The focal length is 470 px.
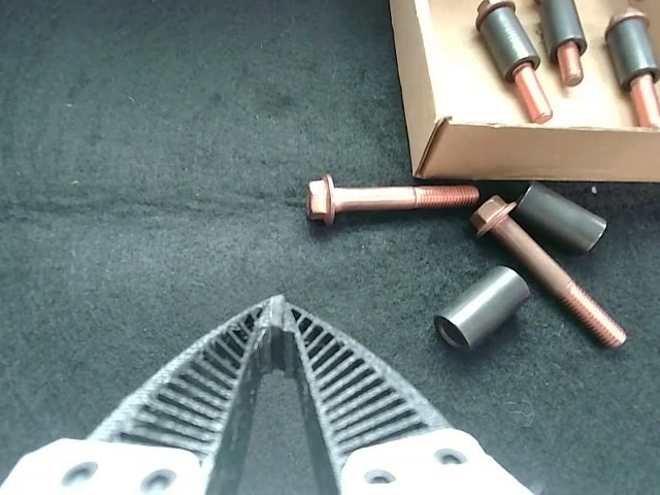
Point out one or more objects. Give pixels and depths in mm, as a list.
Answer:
- copper bolts [393, 197]: 187 mm

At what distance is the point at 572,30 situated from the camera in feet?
0.723

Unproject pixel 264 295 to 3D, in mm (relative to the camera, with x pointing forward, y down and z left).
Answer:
(175, 20, 21)

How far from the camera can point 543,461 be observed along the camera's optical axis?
0.160 meters

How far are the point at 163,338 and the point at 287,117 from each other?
0.109m

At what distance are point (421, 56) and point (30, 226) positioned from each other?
0.545 ft

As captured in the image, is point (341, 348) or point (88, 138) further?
point (88, 138)

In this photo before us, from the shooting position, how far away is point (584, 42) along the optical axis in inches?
8.74

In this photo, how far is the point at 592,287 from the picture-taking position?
188mm

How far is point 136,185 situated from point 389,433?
14.9 cm

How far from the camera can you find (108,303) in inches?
6.63

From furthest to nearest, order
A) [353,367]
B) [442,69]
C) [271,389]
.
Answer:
[442,69] → [271,389] → [353,367]

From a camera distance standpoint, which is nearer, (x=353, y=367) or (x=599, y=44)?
(x=353, y=367)

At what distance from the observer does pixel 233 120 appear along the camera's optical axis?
0.208 meters

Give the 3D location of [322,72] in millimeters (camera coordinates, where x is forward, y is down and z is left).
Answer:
(225, -80, -1)

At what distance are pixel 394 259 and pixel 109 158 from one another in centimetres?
12.4

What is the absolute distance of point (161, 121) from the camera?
0.204 metres

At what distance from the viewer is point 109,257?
0.577ft
